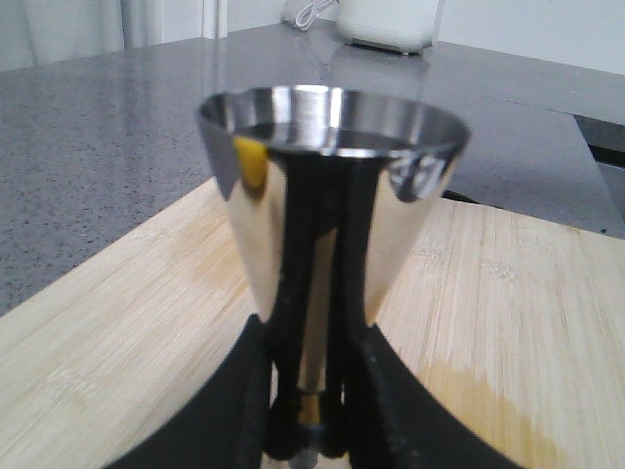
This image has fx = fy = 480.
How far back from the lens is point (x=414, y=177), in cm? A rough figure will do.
~7 cm

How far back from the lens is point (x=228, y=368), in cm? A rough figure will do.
~8 cm

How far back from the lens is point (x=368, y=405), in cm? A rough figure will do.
~8 cm

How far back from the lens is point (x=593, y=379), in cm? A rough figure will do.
~20 cm

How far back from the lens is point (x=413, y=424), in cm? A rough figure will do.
~7 cm

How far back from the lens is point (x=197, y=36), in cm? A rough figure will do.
~86 cm

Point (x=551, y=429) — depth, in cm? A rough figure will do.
~18 cm

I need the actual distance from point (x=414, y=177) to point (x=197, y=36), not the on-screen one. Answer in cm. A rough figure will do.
~88 cm

